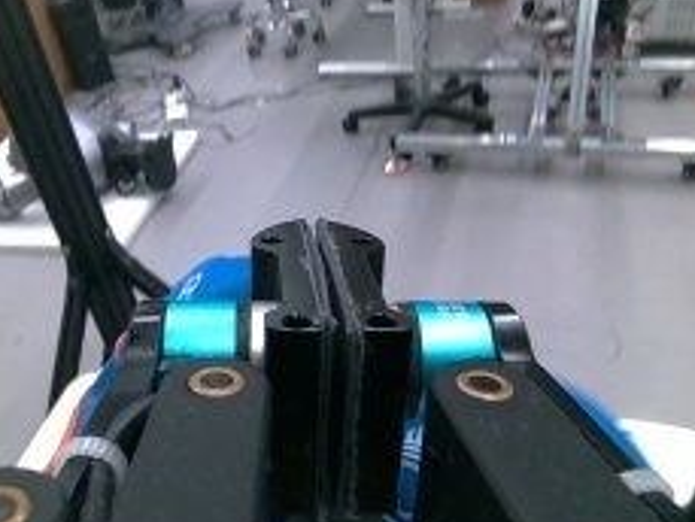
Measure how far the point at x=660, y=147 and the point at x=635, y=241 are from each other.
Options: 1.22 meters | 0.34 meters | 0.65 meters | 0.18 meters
0.34 meters
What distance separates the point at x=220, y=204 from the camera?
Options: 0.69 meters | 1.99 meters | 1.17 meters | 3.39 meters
1.99 meters
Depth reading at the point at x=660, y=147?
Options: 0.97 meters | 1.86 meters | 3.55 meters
1.86 meters
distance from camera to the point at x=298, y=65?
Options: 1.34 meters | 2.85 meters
2.85 meters
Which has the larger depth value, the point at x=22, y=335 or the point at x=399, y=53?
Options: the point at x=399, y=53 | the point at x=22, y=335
the point at x=399, y=53
